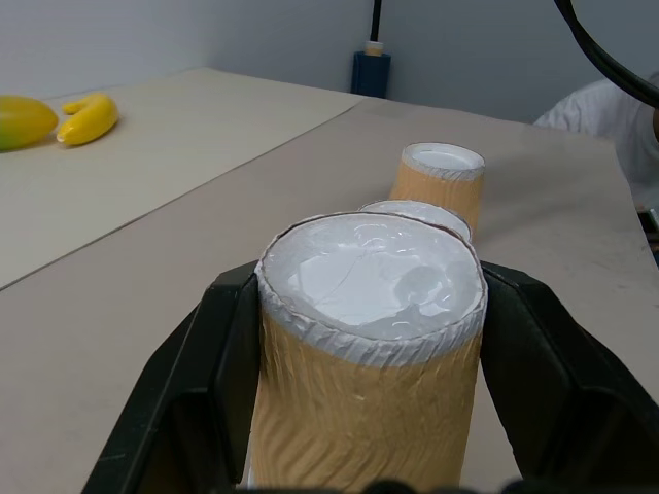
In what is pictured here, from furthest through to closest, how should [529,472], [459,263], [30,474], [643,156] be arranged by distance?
[643,156], [30,474], [459,263], [529,472]

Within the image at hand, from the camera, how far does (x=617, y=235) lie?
1.128 ft

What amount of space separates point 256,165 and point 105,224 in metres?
0.170

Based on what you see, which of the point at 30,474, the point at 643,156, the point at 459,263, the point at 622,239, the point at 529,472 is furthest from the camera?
the point at 643,156

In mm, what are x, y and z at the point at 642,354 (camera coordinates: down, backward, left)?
(61, -224, -175)

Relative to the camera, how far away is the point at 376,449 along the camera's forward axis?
0.252ft

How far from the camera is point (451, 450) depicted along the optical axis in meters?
0.085

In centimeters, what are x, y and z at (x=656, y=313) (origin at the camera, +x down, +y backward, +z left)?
(4.3, -25.7, -20.9)

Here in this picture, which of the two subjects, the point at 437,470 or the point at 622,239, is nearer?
the point at 437,470

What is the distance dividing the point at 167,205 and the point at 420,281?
30.6cm

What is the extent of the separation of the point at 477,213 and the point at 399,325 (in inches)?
8.49

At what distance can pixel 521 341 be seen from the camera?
7.1 cm

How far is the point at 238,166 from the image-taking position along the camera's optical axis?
0.428 m

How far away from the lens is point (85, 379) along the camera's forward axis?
0.622 feet

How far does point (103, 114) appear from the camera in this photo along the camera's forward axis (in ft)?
1.585

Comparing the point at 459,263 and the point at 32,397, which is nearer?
the point at 459,263

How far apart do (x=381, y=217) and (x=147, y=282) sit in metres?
0.198

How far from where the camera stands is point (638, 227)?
359mm

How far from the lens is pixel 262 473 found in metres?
0.091

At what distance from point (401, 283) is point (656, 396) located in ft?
0.634

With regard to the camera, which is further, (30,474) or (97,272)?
(97,272)

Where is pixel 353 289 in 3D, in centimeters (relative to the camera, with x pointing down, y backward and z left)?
(0.9, -8.4, -0.5)

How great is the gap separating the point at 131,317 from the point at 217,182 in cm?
19.2
